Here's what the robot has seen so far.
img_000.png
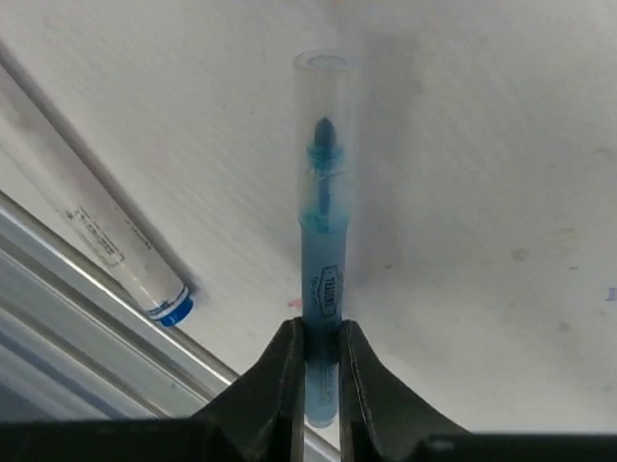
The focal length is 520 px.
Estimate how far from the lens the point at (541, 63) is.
117 millimeters
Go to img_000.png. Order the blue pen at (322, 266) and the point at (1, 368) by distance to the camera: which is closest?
The blue pen at (322, 266)
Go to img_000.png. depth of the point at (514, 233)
143 millimeters
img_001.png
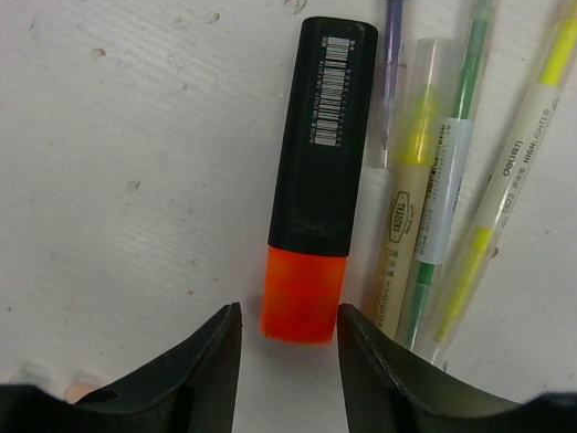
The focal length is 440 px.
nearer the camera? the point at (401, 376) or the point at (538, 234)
The point at (401, 376)
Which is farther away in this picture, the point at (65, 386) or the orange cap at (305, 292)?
The point at (65, 386)
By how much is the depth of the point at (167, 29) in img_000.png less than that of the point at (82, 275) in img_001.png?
29 millimeters
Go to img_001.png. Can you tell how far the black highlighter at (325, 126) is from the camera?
131 millimeters
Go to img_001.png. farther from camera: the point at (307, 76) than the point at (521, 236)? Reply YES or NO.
NO
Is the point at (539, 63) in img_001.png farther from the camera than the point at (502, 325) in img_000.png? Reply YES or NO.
NO
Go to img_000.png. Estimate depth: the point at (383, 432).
74 millimeters
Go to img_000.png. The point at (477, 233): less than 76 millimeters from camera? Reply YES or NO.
NO
